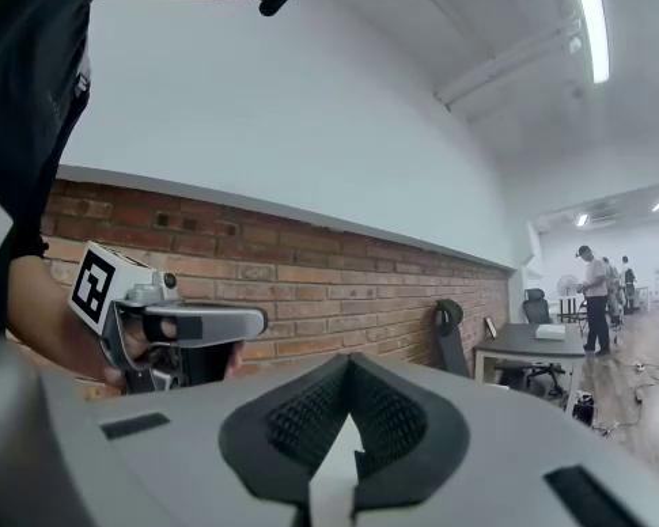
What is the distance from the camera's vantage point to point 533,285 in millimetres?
2256

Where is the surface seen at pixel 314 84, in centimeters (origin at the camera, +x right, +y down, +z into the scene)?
(-6.9, -67.6, 63.0)

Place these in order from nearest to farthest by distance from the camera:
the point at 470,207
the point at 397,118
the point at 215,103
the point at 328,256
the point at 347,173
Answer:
the point at 215,103
the point at 347,173
the point at 328,256
the point at 397,118
the point at 470,207

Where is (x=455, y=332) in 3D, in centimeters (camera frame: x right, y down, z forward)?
(72.9, 40.9, 104.8)

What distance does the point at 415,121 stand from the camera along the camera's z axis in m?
0.992

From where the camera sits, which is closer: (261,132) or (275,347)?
(261,132)

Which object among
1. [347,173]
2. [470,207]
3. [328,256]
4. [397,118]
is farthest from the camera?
[470,207]

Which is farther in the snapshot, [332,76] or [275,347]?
[332,76]

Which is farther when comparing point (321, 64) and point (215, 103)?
point (321, 64)

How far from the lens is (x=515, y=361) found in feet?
3.131

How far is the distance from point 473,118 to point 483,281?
1826 mm

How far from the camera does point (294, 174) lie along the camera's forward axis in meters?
0.553

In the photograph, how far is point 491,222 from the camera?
1.519 m

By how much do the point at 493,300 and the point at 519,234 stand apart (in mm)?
1120

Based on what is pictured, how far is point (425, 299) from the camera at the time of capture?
103.9 centimetres

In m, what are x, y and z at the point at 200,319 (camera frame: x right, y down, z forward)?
(-0.110, 0.048, 0.160)

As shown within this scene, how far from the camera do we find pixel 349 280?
2.574 feet

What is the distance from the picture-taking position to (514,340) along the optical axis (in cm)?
128.2

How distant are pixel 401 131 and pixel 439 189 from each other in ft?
1.250

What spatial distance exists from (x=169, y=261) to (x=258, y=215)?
0.290 meters

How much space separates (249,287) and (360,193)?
471 mm

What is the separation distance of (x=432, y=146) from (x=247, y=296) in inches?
50.48

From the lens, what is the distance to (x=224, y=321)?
165 mm
